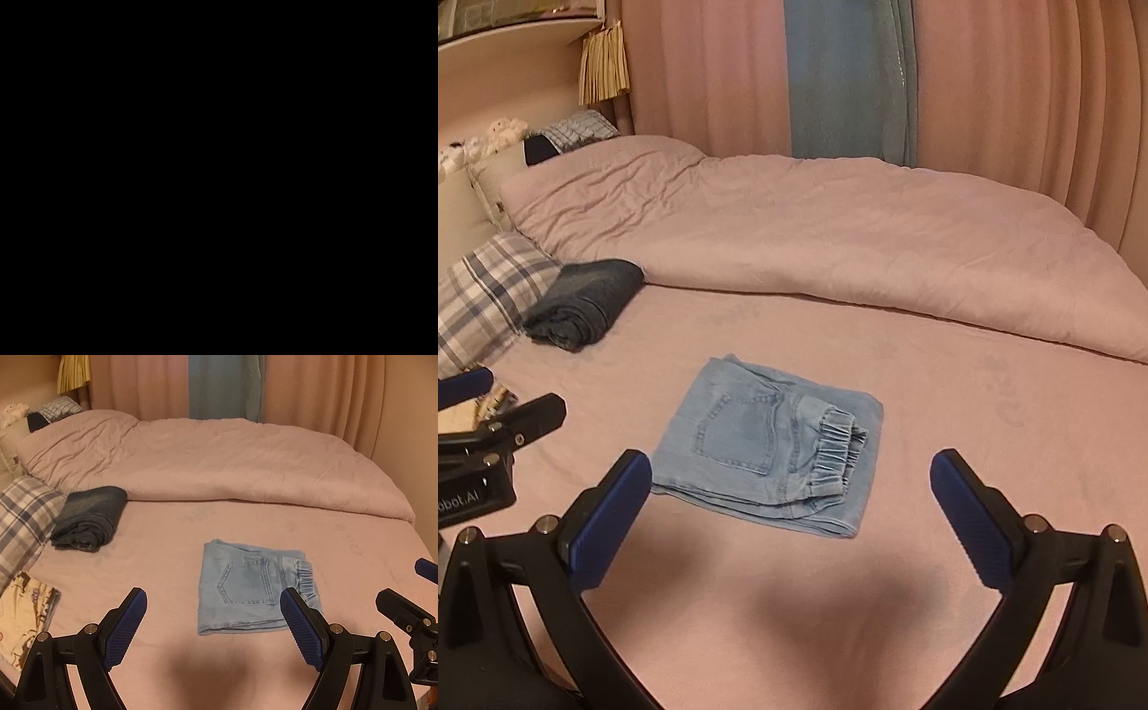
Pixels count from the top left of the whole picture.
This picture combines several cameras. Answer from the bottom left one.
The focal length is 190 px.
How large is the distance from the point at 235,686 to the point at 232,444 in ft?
2.613

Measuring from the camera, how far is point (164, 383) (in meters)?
0.910

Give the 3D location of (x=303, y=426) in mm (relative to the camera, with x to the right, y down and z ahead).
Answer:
(544, -695, 1037)

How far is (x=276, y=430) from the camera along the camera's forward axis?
91.2cm

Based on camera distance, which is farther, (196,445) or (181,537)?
(196,445)

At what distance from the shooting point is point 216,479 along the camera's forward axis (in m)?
0.535

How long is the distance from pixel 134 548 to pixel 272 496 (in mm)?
398

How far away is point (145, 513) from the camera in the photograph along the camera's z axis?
521 millimetres

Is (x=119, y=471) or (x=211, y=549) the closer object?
(x=211, y=549)

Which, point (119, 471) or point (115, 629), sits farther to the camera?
point (119, 471)

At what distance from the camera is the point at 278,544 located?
445 millimetres

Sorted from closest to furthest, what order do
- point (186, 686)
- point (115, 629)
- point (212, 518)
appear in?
point (115, 629), point (186, 686), point (212, 518)

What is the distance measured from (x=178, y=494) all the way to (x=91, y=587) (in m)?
0.344

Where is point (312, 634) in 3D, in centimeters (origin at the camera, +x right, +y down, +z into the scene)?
(4.3, 4.6, 7.2)

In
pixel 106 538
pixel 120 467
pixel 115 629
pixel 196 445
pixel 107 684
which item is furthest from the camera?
pixel 196 445

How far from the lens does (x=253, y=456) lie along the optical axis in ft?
2.176

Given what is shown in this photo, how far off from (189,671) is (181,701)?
56 mm

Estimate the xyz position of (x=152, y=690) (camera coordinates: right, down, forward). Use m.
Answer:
(-0.103, 0.244, 0.211)

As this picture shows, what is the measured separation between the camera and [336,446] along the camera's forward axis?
34.05 inches

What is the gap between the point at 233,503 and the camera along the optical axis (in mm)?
556

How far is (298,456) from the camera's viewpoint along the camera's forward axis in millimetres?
691

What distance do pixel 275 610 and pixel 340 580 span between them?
0.183 meters

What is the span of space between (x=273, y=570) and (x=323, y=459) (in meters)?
0.606
